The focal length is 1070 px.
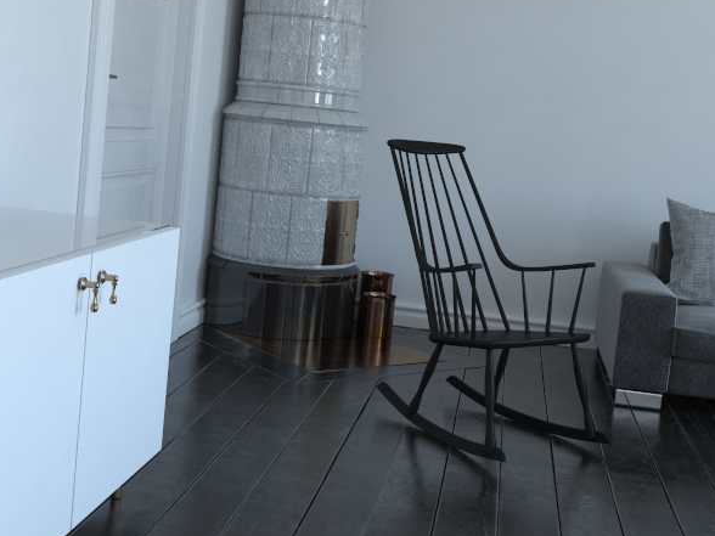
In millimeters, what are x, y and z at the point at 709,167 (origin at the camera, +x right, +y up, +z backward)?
(1776, 509, -5321)

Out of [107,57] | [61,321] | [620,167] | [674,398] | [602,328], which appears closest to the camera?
[61,321]

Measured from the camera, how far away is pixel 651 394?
4378mm

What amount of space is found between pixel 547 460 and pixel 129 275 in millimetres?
1697

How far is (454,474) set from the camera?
132 inches

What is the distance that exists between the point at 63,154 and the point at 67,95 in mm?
190

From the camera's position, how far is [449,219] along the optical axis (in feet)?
18.2

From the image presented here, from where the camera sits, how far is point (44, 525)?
2.24 meters

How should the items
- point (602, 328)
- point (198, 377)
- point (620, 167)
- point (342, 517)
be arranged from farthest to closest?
point (620, 167) → point (602, 328) → point (198, 377) → point (342, 517)

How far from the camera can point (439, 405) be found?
4.15m

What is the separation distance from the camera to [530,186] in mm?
5467

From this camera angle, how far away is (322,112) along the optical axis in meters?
4.97

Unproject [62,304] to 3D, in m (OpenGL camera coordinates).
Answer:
(-0.59, -0.07, -2.18)

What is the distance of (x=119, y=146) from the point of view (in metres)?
4.06

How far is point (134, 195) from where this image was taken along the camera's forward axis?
4291mm

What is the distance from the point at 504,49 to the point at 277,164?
4.47ft

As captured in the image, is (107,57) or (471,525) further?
(107,57)

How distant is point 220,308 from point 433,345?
1.04m

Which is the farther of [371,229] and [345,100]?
[371,229]

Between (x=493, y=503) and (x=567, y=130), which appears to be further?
(x=567, y=130)

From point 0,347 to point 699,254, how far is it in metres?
3.54

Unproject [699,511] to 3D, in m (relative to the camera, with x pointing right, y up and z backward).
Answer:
(1.03, -0.73, -3.23)

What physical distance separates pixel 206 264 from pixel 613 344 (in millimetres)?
2003
